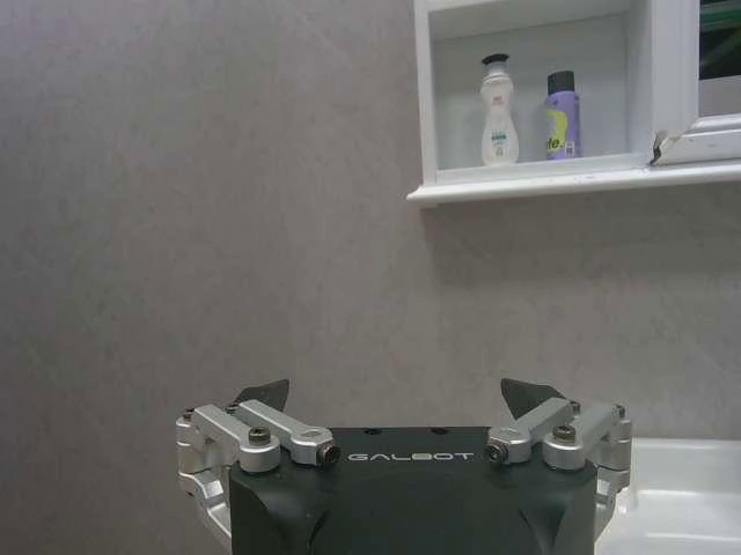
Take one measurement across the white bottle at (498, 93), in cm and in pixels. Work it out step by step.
Physical size ~ 14.4 cm
Opposite edges: (498, 53), (500, 164)
Size in pixels = sqrt((500 - 498)**2 + (164 - 53)**2) = 111 px
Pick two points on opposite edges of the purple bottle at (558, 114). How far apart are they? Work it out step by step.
Physical size ~ 4.1 cm
Opposite edges: (547, 115), (579, 114)
Size in pixels = sqrt((579 - 547)**2 + (115 - 114)**2) = 32 px
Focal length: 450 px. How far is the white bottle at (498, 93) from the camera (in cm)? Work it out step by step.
Distance from the camera = focal length * physical size / size in pixels = 450 * 14.4 / 111 = 58.4 cm
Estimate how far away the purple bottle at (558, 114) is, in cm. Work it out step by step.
Distance from the camera = focal length * physical size / size in pixels = 450 * 4.1 / 32 = 57.7 cm
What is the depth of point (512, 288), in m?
0.69
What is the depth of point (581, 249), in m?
0.66
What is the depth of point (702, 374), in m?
0.64
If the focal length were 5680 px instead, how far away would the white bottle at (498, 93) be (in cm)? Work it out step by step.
Distance from the camera = focal length * physical size / size in pixels = 5680 * 14.4 / 111 = 736.9 cm
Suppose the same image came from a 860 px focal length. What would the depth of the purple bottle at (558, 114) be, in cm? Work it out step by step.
Distance from the camera = focal length * physical size / size in pixels = 860 * 4.1 / 32 = 110.2 cm
